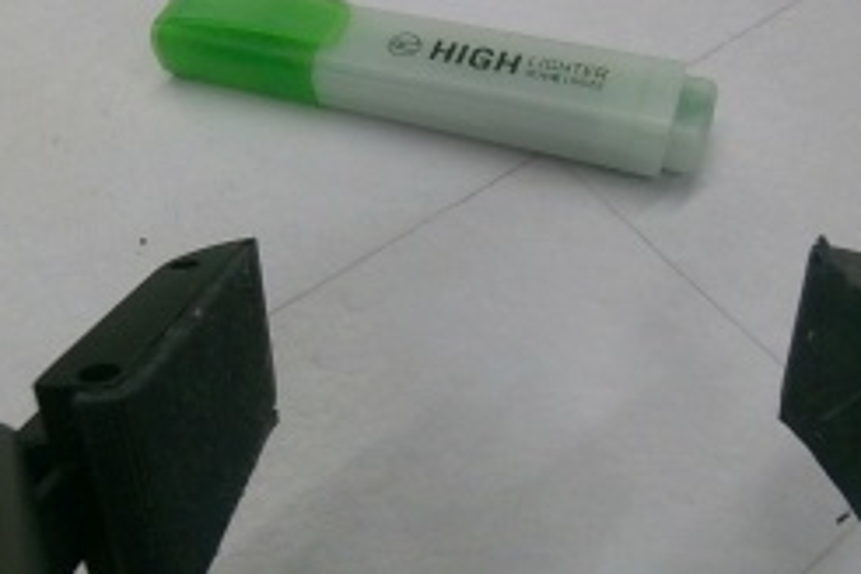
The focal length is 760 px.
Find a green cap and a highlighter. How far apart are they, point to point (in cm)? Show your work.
Green cap: at (239, 36), depth ≈ 16.0 cm
Highlighter: at (610, 110), depth ≈ 14.7 cm
Gap across the image ≈ 7.9 cm
Depth gap = 16.0 − 14.7 = 1.3 cm
Distance = √(gap across the image² + depth gap²) = √(7.9² + 1.3²) = 8.0 cm
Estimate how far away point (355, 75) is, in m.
0.157
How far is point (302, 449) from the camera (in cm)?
13.1
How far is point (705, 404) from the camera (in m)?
0.133
